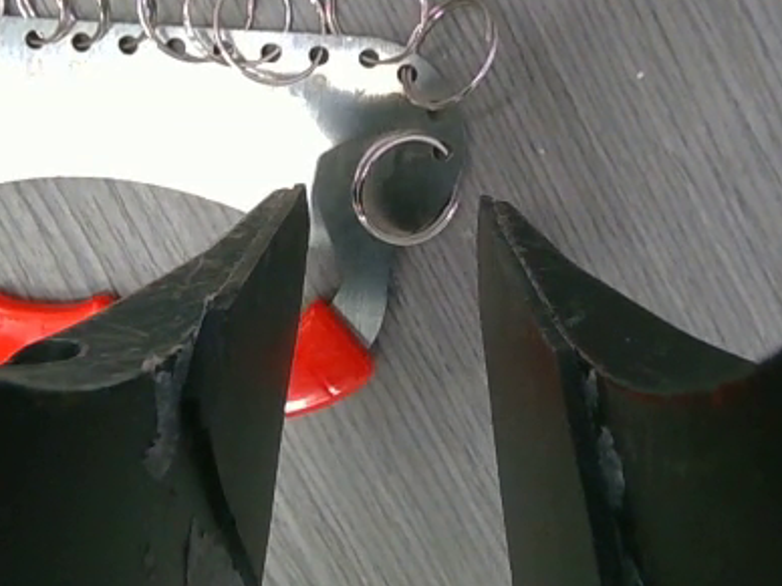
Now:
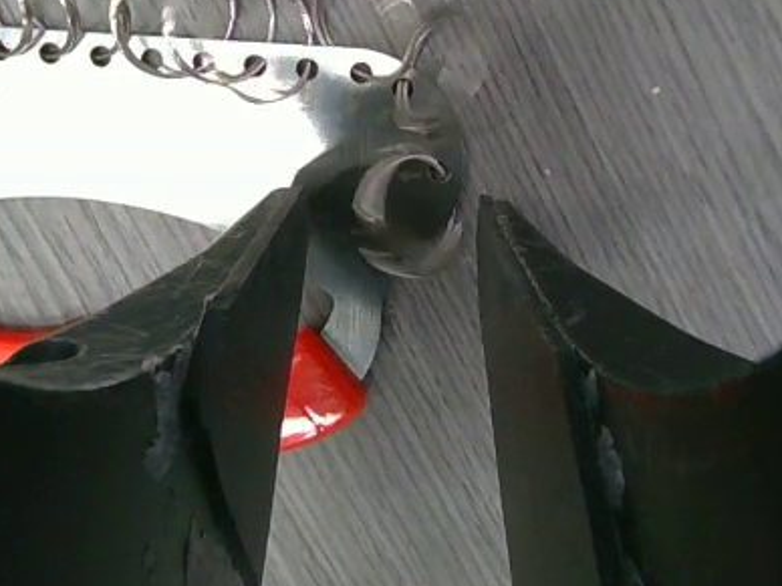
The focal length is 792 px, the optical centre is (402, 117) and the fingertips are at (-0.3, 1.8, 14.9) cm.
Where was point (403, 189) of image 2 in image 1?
[407, 167]
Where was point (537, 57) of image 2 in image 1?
[530, 45]
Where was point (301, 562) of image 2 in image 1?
[312, 525]
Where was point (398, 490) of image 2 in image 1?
[403, 453]
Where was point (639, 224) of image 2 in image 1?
[627, 200]
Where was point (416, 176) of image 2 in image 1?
[420, 155]
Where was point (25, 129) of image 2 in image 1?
[57, 114]
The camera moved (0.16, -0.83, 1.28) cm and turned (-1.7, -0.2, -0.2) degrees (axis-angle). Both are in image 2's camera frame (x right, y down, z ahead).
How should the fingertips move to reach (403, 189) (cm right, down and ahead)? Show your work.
Same point in image 1: (407, 167)
Lens distortion: small
Without the rotation = (407, 167) rotated by (1.7, 0.2, 0.2) degrees = (410, 143)
Disparity in y = 143 - 189 = -46 px
Pixels from centre = 143 - 117 = 26 px
Depth = (focal length * move down - pixels from centre * move ahead) / disparity = (792 * (-0.83) - 26 * 1.28) / (-46) = (-657.36 - 33.28) / (-46) = -690.64 / (-46) = 15.0 cm
Right of the camera = (x - centre x) * depth / focal length = (403 - 402) * 15.0 / 792 = 0.0 cm
Down from the camera = (y - centre y) * depth / focal length = (189 - 117) * 15.0 / 792 = 1.4 cm
From the fingertips = (right, down, depth) - fingertips = (0.0, 1.4, 15.0) - (-0.3, 1.8, 14.9) = (0.3, -0.4, 0.1) cm
Between the fingers? yes
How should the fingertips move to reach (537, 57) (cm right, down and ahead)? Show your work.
Same point in image 1: (530, 45)
Lens distortion: small
Without the rotation = (530, 45) rotated by (1.7, 0.2, 0.2) degrees = (534, 22)
Disparity in y = 22 - 57 = -35 px
Pixels from centre = 22 - 117 = -95 px
Depth = (focal length * move down - pixels from centre * move ahead) / disparity = (792 * (-0.83) - (-95) * 1.28) / (-35) = (-657.36 - (-121.6)) / (-35) = -535.76 / (-35) = 15.3 cm
Right of the camera = (x - centre x) * depth / focal length = (537 - 402) * 15.3 / 792 = 2.6 cm
Down from the camera = (y - centre y) * depth / focal length = (57 - 117) * 15.3 / 792 = -1.2 cm
From the fingertips = (right, down, depth) - fingertips = (2.6, -1.2, 15.3) - (-0.3, 1.8, 14.9) = (2.9, -3.0, 0.4) cm
Between the fingers? no
